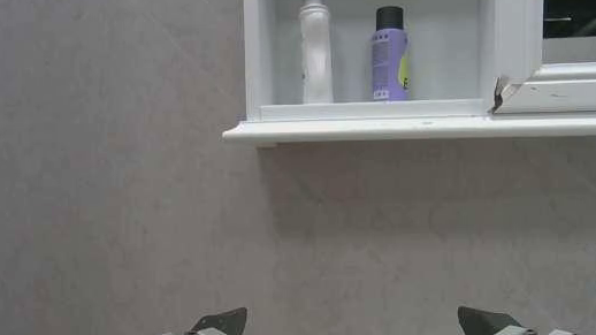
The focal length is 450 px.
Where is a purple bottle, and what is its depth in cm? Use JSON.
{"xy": [390, 68], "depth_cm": 54.9}
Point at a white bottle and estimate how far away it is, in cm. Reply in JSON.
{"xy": [313, 13], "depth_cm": 53.9}
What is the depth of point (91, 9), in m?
0.66
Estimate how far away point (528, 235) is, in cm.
59.7
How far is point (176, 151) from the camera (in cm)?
65.5
